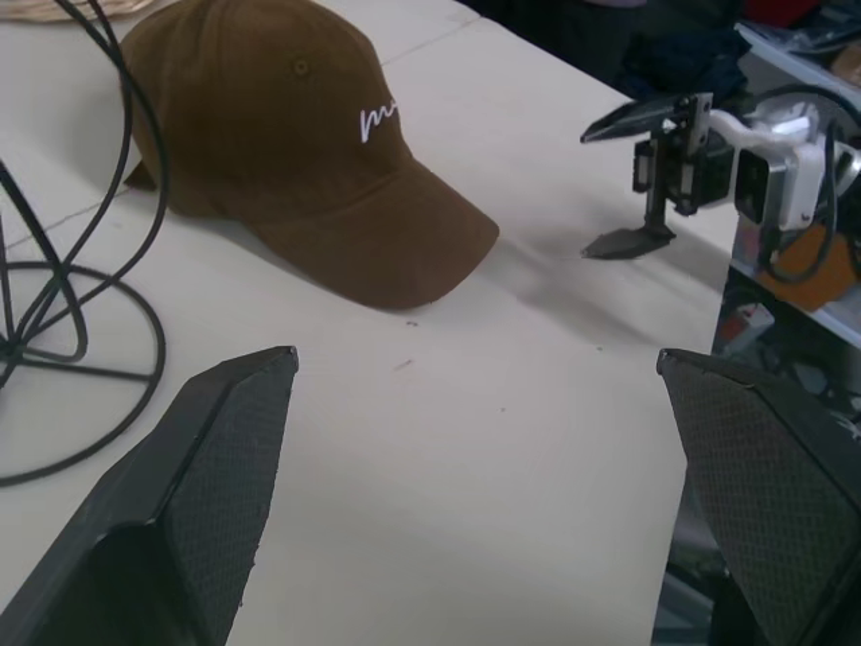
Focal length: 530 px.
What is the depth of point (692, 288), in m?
0.439
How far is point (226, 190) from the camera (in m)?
0.311
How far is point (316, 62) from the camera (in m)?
0.287
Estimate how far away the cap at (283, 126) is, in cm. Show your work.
Physical size ≈ 25.5 cm
Edge pixels: (121, 44), (497, 235)
Size in the image = √((497 − 121)² + (235 − 44)²) = 422 px
Depth = focal length × physical size / size in the image = 530 × 25.5 / 422 = 32.0 cm
